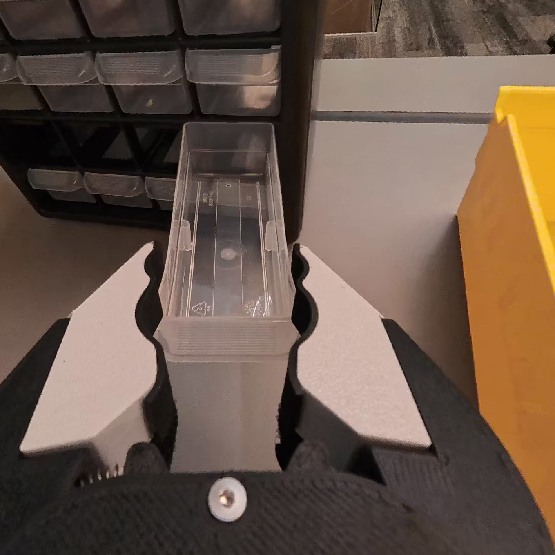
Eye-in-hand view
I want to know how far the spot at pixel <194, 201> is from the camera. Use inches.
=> 7.6
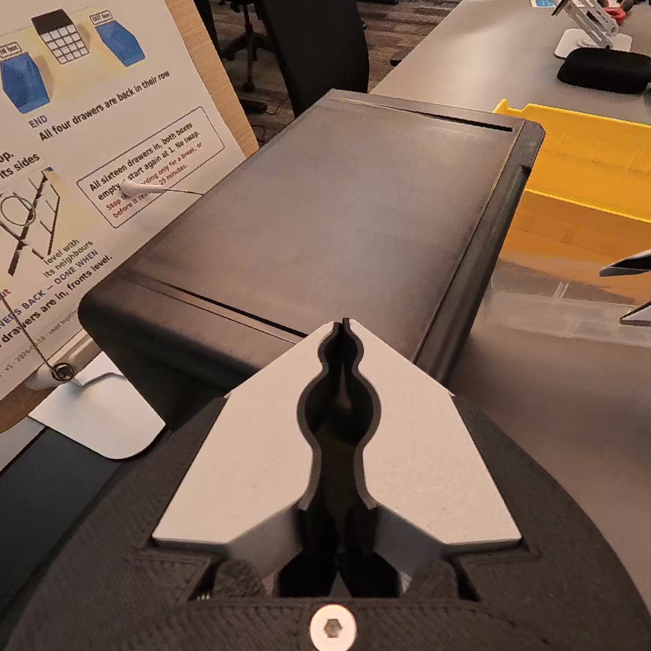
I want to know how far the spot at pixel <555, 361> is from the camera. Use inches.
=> 15.5
